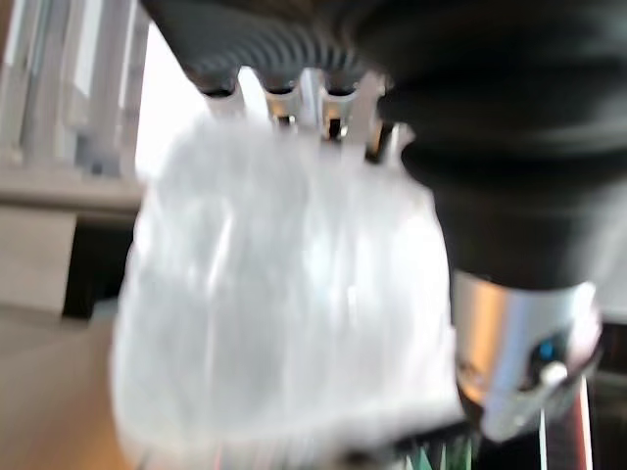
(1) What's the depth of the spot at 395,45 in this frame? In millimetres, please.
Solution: 51 mm or so.
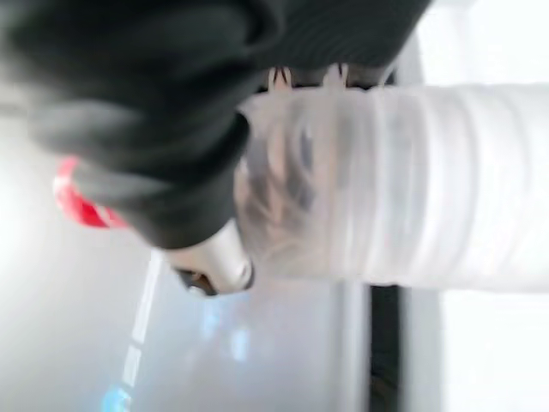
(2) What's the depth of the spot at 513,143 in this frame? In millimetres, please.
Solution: 86 mm or so.
